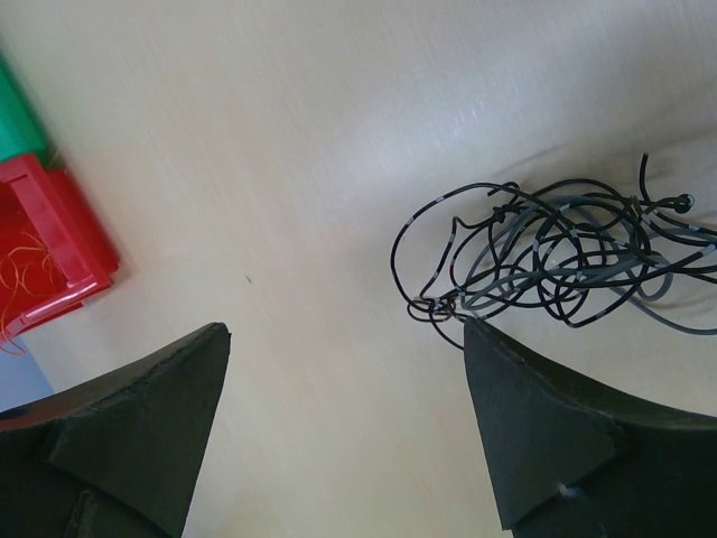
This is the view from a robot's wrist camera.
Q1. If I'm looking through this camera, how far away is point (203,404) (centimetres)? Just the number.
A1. 12.3

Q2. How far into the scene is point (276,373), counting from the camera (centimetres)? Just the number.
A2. 32.3

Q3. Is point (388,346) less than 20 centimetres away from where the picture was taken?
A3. no

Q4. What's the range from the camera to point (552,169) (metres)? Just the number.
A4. 0.163

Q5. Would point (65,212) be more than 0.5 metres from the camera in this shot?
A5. no

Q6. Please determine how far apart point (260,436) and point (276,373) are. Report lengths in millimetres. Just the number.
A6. 89

